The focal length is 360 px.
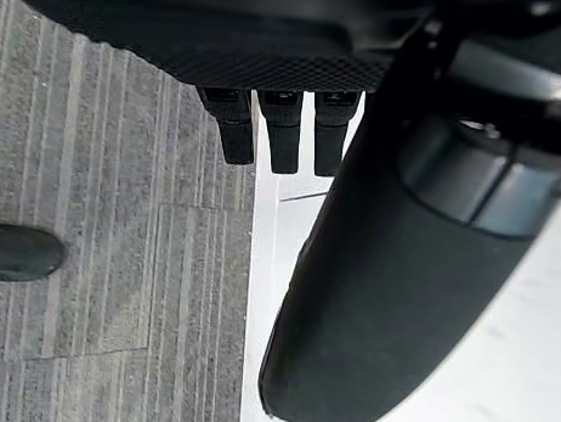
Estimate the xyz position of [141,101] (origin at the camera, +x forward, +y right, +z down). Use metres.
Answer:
(0.563, -0.207, -0.166)

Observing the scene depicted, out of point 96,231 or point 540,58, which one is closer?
point 540,58

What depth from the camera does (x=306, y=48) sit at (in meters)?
0.059

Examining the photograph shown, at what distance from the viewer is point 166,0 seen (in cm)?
4.9

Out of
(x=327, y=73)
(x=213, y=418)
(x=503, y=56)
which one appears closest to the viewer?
(x=503, y=56)

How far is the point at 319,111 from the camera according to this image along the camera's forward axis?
0.441 feet

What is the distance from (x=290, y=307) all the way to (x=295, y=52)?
0.045 m

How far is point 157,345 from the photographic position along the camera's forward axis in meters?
0.556

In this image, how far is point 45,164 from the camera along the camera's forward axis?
51.5cm

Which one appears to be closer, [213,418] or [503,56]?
[503,56]

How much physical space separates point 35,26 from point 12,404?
49.1cm

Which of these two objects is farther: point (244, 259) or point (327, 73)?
point (244, 259)

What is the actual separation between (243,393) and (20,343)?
31.4 cm

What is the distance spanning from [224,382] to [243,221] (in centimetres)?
25.4

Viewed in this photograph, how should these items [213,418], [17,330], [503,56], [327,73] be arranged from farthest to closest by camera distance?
[213,418]
[17,330]
[327,73]
[503,56]

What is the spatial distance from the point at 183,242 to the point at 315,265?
1.789 feet

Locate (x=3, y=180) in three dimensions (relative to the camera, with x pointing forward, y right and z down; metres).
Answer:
(0.497, -0.352, -0.040)

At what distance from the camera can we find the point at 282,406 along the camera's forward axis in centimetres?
7.0

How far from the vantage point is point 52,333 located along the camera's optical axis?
50.9 centimetres

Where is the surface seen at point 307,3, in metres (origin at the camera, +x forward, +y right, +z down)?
(0.047, 0.004, -0.028)

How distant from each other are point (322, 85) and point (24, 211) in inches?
21.32

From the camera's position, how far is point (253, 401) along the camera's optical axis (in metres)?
0.567

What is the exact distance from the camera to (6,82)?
501 millimetres
